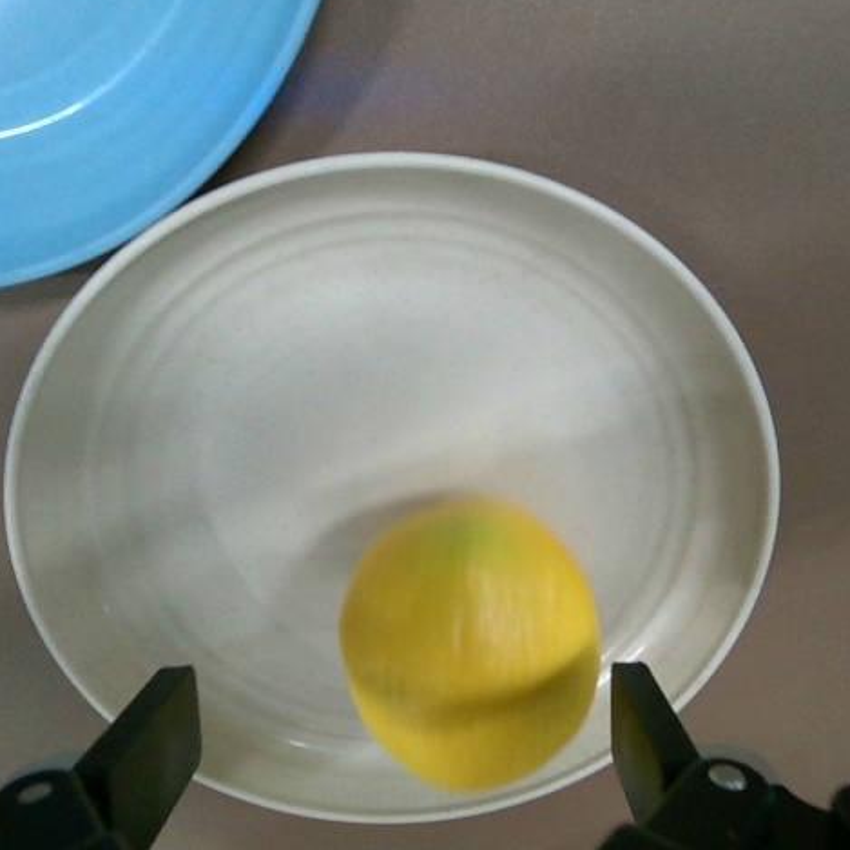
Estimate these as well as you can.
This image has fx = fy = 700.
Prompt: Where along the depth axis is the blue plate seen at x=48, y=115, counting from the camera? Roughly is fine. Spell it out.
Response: sixteen centimetres

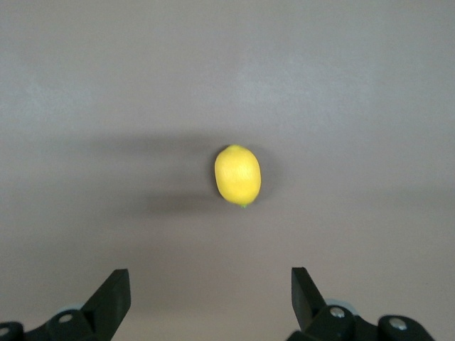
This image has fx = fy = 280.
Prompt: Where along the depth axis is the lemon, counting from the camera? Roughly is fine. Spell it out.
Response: thirty-four centimetres

